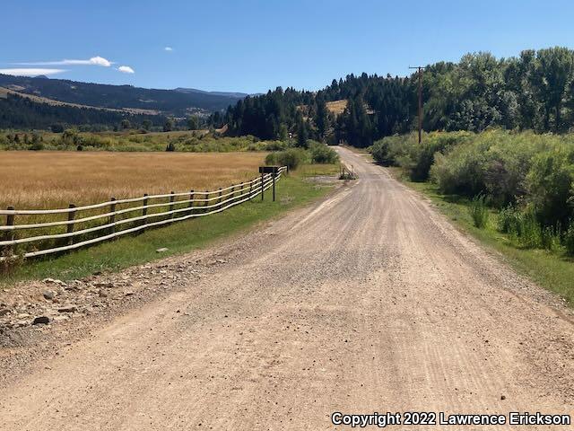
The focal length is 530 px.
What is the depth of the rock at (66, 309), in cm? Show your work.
Edge pixels: (57, 309), (77, 308)
Real span ≈ 31.0 cm
Apparent span = √((77 - 57)² + (309 - 308)²) = 20 px
Depth = focal length × real span / apparent span = 530 × 31.0 / 20 = 821.5 cm
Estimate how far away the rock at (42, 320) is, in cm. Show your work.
Edge pixels: (33, 321), (50, 320)
Real span ≈ 24.2 cm
Apparent span = √((50 - 33)² + (321 - 320)²) = 17 px
Depth = focal length × real span / apparent span = 530 × 24.2 / 17 = 754.5 cm
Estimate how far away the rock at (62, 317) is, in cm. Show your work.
Edge pixels: (52, 320), (69, 317)
Real span ≈ 25.7 cm
Apparent span = √((69 - 52)² + (320 - 317)²) = 17 px
Depth = focal length × real span / apparent span = 530 × 25.7 / 17 = 801.2 cm
